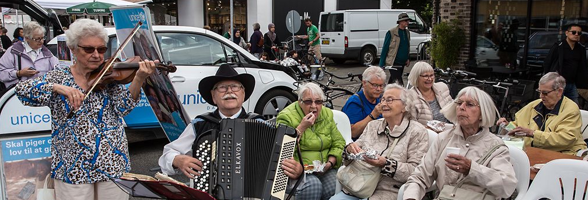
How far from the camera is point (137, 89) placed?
122 inches

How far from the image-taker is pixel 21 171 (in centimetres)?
370

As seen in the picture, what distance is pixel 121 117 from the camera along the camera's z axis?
3122 millimetres

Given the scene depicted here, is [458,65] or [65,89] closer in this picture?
[65,89]

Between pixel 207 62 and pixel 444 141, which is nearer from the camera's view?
pixel 444 141

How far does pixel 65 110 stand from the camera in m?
2.92

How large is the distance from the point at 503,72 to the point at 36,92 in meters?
8.19

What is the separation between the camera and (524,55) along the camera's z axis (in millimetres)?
9607

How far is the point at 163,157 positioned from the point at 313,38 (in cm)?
1359

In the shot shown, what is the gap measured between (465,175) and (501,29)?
7797 millimetres

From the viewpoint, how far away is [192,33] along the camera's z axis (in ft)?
22.1

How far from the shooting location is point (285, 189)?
2.94 meters

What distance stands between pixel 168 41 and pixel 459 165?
465cm

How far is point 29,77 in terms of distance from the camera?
6285 mm

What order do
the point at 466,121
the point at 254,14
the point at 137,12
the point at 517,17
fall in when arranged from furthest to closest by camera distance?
the point at 254,14
the point at 517,17
the point at 137,12
the point at 466,121

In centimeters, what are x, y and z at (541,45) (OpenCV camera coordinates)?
(460, -101, 939)

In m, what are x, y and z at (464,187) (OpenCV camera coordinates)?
(1.06, 0.54, 3.15)

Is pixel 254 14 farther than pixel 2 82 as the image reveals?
Yes

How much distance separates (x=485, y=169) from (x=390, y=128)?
37.5 inches

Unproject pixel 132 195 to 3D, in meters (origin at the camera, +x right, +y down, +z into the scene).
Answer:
(-0.86, 0.50, 2.69)

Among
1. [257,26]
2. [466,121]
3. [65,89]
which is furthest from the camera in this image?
[257,26]

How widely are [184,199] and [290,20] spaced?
11670 millimetres

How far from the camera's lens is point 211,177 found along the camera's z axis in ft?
9.21
